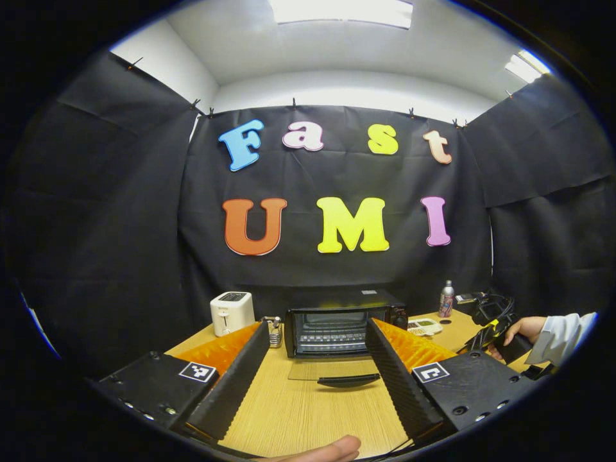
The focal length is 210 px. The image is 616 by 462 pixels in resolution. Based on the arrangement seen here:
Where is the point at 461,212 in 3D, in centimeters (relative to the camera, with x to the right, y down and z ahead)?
(81.8, -12.1, 87.0)

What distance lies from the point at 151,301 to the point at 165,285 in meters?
0.119

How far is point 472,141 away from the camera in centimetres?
87.7

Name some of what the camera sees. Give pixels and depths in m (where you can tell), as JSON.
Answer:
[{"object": "black electric oven", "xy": [336, 330], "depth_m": 0.590}, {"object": "white toaster", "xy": [231, 312], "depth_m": 0.580}, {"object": "light sleeve", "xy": [561, 337]}, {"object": "handle", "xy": [349, 380], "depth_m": 0.305}]

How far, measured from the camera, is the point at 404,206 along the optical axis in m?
0.931

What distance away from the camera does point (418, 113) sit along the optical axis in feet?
3.409

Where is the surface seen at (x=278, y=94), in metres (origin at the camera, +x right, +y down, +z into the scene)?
(-0.227, -1.085, 1.130)

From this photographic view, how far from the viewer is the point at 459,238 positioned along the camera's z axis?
851mm

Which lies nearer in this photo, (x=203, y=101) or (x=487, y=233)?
(x=487, y=233)

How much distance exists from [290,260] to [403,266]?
0.525m

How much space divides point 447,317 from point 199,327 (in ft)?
3.871

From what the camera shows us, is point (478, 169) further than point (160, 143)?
Yes

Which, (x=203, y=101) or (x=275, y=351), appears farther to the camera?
(x=203, y=101)

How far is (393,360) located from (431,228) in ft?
3.214

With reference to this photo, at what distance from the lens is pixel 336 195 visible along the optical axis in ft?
3.210

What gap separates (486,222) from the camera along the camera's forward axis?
0.810m

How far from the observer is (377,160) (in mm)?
1006

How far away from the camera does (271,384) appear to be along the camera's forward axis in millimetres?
349
